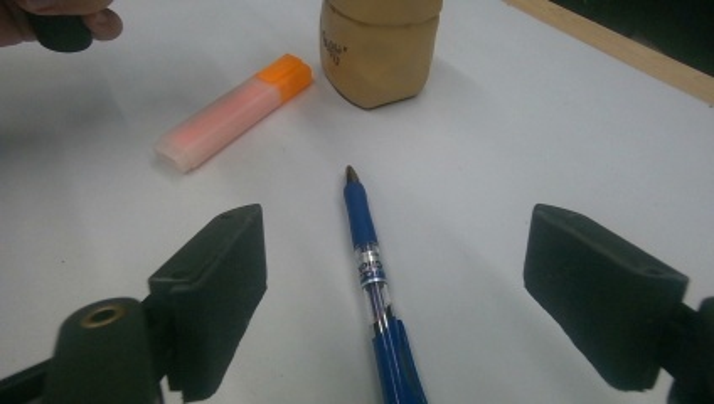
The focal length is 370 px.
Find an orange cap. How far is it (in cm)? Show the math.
Pixel: (287, 74)
Endpoints: (274, 60), (297, 91)
Span in pixels = sqrt((297 - 274)^2 + (91 - 60)^2) = 39 px
Physical span ≈ 2.7 cm
Depth = focal length * physical span / span in pixels = 370 * 2.7 / 39 = 25.6 cm
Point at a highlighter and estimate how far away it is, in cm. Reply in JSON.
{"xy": [189, 145], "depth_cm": 20.3}
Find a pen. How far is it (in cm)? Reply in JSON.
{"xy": [376, 288], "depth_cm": 15.8}
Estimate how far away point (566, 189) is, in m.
0.214
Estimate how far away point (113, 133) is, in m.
0.224
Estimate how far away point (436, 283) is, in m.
0.171
